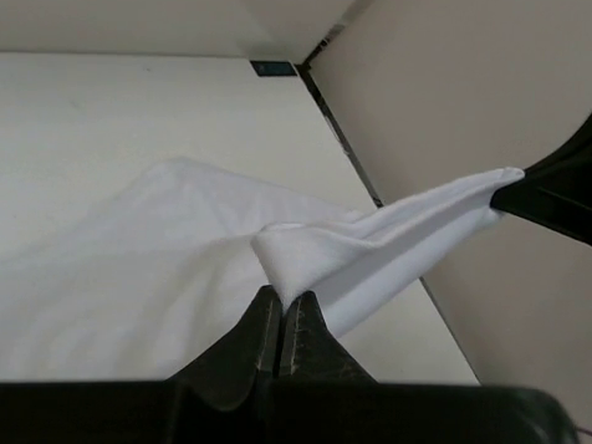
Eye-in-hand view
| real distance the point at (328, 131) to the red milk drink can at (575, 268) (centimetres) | no red milk drink can in view |
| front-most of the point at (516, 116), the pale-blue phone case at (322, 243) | not in frame |
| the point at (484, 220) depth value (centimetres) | 35 |
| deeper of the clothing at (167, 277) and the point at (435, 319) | point at (435, 319) |
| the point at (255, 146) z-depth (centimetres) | 72 |
